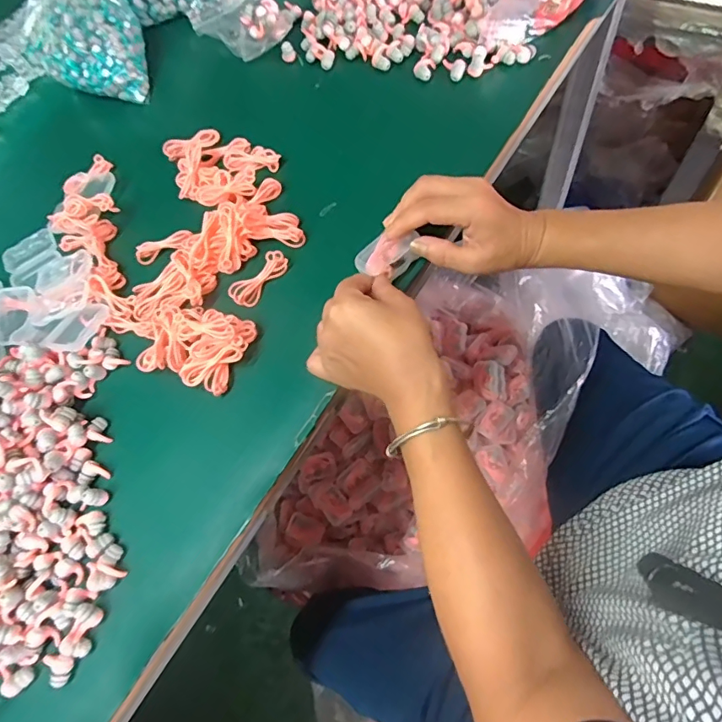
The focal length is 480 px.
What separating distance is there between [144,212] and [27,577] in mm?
348

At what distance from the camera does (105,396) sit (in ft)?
1.39

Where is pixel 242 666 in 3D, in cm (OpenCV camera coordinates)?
(-23.7, 61.1, 95.9)

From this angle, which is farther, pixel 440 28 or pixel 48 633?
pixel 440 28

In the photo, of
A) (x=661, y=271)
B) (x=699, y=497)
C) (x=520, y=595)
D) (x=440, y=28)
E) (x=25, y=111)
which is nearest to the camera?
(x=520, y=595)

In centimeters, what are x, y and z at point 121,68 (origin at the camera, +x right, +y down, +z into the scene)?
(-27.6, -33.6, 55.2)

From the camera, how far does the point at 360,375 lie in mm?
346

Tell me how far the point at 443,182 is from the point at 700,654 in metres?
0.33

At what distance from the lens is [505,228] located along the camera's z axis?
1.229ft

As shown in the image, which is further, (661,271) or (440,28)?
(440,28)

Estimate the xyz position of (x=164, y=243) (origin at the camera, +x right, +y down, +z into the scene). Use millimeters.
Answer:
(-191, -114, 466)

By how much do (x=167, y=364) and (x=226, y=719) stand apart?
2.857 ft

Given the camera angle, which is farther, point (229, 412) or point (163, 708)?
point (163, 708)

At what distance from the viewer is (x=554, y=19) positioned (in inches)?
19.05

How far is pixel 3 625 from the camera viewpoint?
1.123ft

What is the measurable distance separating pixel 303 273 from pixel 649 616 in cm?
35.3

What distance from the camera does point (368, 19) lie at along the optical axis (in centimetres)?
54.0

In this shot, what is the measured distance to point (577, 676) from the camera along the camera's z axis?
26.0 centimetres

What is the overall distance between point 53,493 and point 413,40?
550 millimetres

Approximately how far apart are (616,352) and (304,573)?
0.50 m

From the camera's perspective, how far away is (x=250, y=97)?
549mm

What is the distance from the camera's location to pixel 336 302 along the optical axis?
0.34 metres

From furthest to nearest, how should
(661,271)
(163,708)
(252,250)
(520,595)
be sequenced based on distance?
(163,708) > (252,250) > (661,271) > (520,595)
